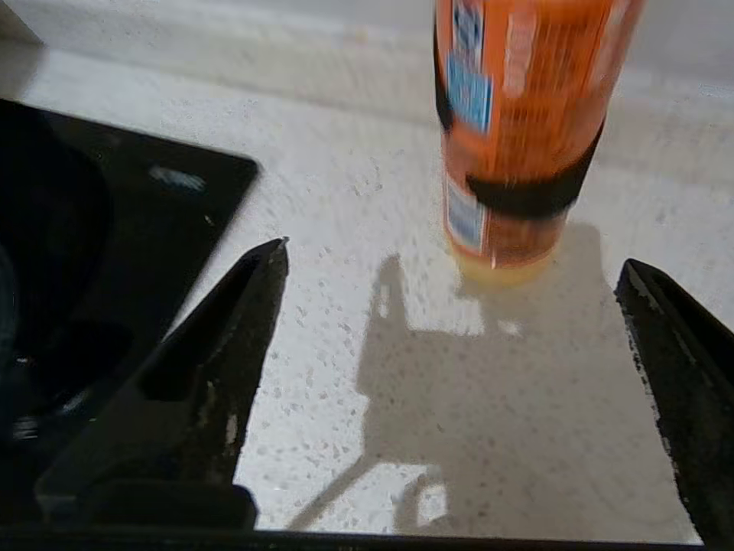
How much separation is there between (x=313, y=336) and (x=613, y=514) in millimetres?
145

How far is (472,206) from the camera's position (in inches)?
7.26

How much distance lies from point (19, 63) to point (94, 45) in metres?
0.05

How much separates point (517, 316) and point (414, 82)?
0.16 metres

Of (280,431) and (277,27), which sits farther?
(277,27)

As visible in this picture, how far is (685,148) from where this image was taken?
0.25 meters

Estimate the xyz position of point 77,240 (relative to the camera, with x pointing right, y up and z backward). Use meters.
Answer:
(-0.152, 0.018, -0.273)

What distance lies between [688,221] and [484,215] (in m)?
0.12

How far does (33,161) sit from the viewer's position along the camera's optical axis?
30.2 centimetres

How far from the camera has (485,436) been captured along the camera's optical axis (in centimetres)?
20.3

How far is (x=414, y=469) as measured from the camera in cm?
20.1

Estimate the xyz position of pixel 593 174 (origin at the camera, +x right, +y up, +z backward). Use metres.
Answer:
(0.119, 0.053, -0.251)

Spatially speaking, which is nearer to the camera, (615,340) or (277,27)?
(615,340)

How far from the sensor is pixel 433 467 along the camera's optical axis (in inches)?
7.91

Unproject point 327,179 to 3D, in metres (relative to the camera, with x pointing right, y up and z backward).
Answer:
(-0.021, 0.052, -0.274)

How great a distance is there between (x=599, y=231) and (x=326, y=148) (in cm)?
15.3

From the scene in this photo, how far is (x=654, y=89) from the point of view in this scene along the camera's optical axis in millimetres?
241

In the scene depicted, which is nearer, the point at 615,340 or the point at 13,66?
the point at 615,340

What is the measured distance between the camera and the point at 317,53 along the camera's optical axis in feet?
1.01

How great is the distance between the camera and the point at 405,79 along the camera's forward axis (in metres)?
0.30

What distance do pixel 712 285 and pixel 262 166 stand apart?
0.24 m
